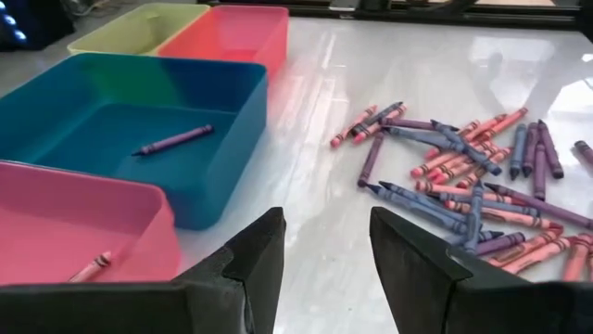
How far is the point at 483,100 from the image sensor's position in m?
0.398

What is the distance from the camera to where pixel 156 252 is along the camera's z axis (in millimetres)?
204

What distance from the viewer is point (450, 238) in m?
0.254

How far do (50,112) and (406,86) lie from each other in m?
0.462

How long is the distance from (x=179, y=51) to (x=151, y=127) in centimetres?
11.6

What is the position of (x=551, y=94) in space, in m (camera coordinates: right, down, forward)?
(0.343, -0.104, 0.402)

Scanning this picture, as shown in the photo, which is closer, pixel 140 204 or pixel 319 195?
pixel 140 204

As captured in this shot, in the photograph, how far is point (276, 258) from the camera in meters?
0.088

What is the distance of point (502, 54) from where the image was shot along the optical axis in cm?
49.4

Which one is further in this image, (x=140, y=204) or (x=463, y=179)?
(x=463, y=179)

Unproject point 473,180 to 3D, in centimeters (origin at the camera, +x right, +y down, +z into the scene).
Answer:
(16.8, 0.9, 28.8)

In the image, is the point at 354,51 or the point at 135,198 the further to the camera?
the point at 354,51

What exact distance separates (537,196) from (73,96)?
20.94 inches

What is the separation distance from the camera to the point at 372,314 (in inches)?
8.48

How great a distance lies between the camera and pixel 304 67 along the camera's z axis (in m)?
0.487

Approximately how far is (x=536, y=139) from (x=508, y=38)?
0.311 meters

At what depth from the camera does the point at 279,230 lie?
0.090 m
